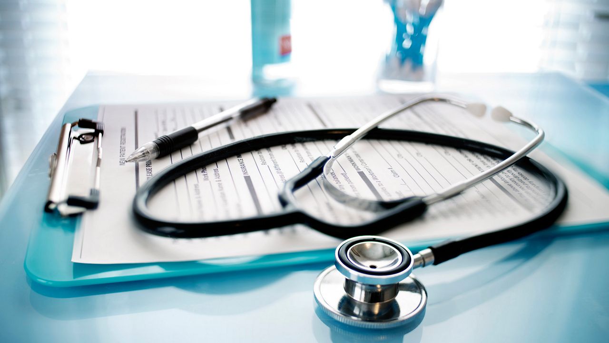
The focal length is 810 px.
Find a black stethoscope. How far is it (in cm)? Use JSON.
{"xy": [367, 257], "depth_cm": 41.1}
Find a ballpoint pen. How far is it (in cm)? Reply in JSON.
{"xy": [197, 128], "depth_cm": 56.7}
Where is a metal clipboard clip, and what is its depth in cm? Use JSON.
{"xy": [76, 167], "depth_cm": 50.0}
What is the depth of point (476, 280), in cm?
43.8
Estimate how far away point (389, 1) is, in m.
0.717
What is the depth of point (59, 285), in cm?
41.5
